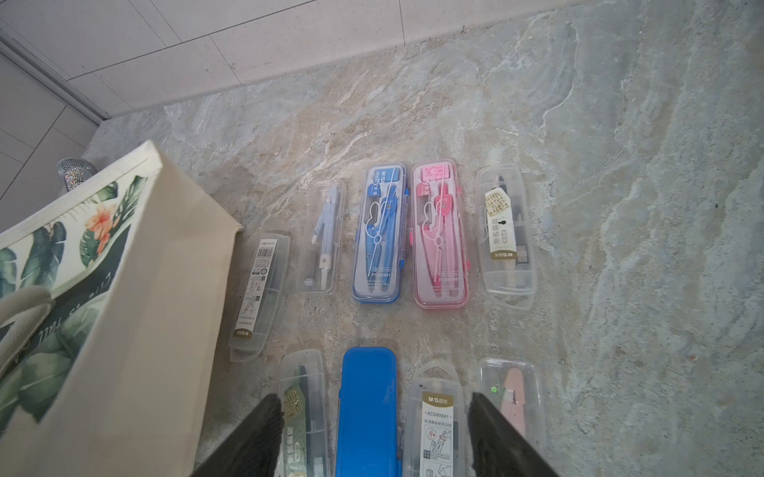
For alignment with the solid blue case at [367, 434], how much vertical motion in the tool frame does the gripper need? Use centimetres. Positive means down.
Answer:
+14.5
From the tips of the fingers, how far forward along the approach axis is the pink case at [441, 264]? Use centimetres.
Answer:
16.7
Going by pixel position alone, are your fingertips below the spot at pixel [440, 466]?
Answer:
no
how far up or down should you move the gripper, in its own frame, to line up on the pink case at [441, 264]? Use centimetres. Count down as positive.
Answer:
+4.2
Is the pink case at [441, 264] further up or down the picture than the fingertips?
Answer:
up
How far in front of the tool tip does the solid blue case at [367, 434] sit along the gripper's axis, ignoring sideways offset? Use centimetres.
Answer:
7.5
